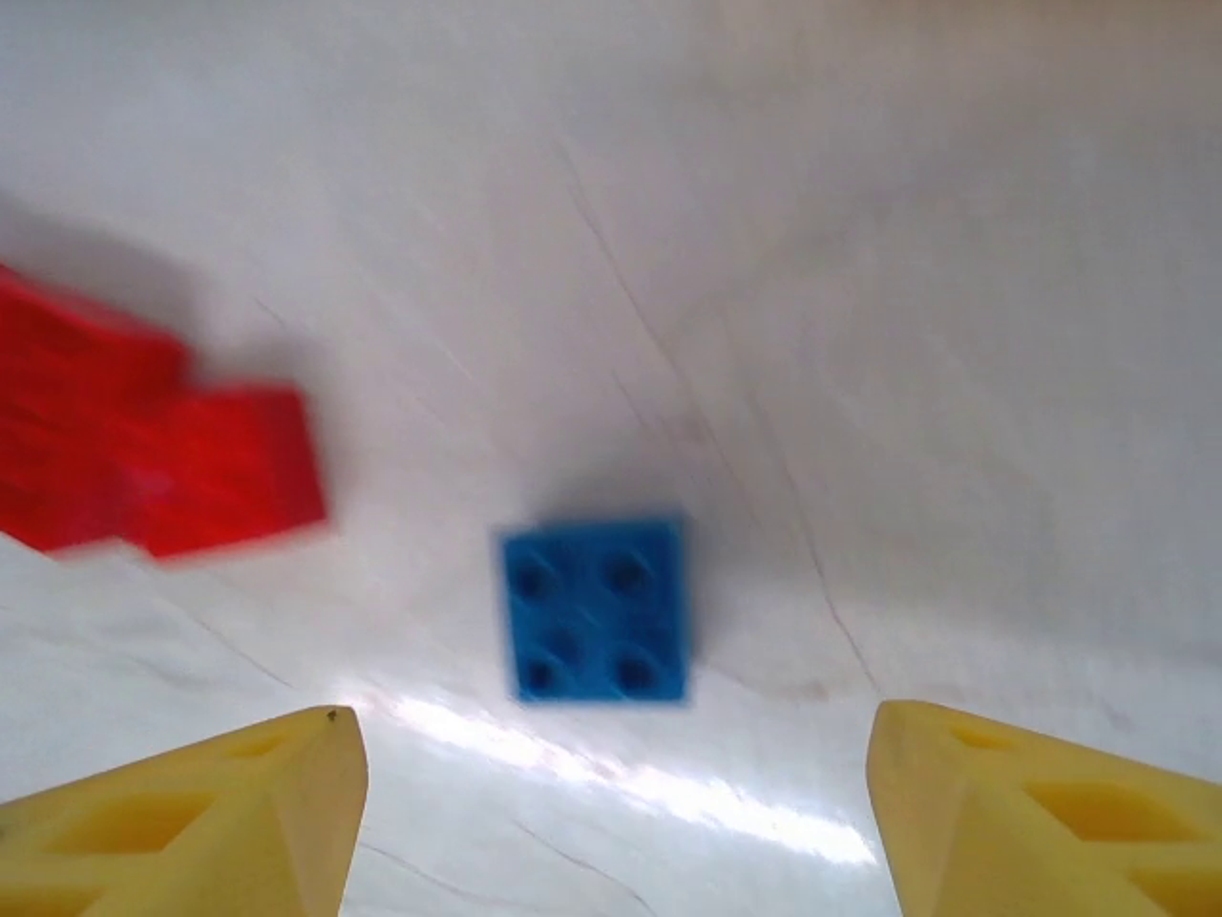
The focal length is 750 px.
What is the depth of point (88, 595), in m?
0.18
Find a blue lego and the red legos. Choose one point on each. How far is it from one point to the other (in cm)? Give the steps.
Blue lego: at (594, 610), depth ~ 12.9 cm
Red legos: at (153, 459), depth ~ 14.7 cm
Offset across the image ~ 9.1 cm
Depth offset = 14.7 - 12.9 = 1.8 cm
Straight-line distance = sqrt(offset across the image**2 + depth offset**2) = sqrt(9.1**2 + 1.8**2) = 9.3 cm
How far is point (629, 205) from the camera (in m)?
0.14
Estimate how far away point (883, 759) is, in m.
0.09
